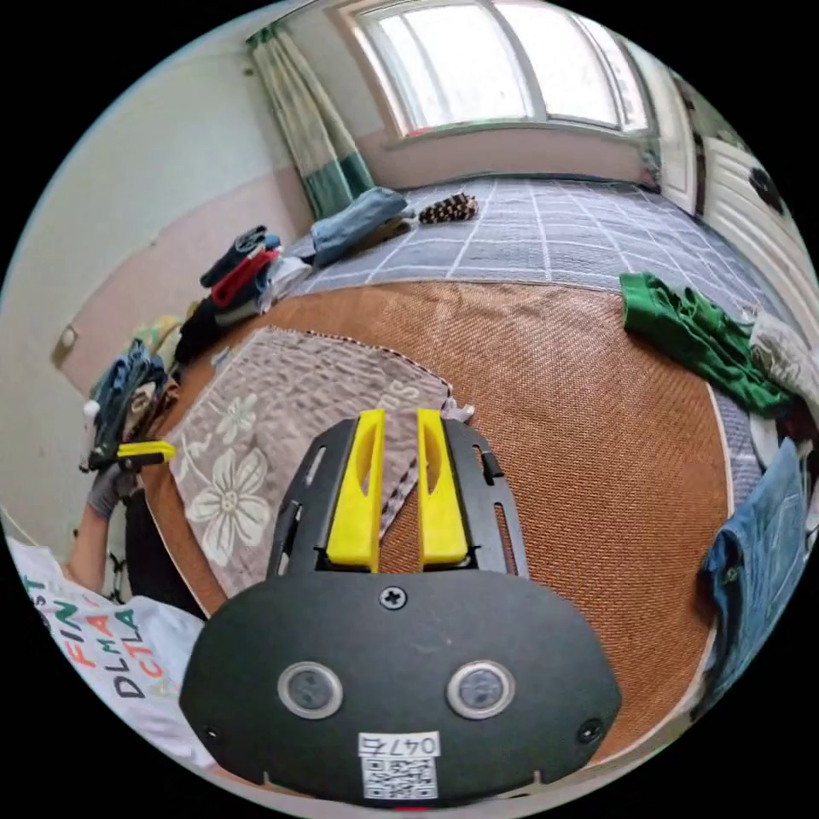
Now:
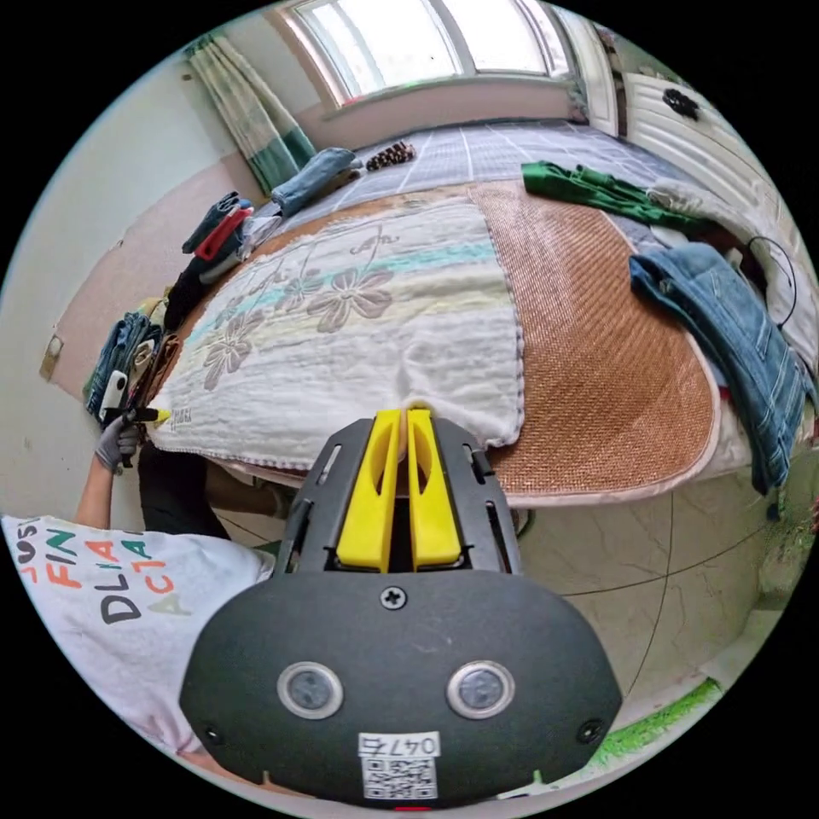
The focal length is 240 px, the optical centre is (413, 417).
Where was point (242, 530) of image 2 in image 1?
hidden
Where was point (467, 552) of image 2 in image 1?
on the gripper
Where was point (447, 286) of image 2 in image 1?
hidden
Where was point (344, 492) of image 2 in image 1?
moved
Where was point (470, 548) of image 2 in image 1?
on the gripper
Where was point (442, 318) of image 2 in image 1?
hidden
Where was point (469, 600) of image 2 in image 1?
on the gripper
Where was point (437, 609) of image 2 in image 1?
on the gripper
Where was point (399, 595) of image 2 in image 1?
on the gripper
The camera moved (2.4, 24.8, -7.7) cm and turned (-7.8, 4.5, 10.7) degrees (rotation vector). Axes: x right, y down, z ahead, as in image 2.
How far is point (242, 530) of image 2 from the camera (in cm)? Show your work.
In image 1: hidden, so can't triangulate
Estimated depth ≈ 85.4 cm
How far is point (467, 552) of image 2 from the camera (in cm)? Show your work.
In image 1: it moves with the camera, so can't triangulate
Estimated depth ≈ 6.0 cm
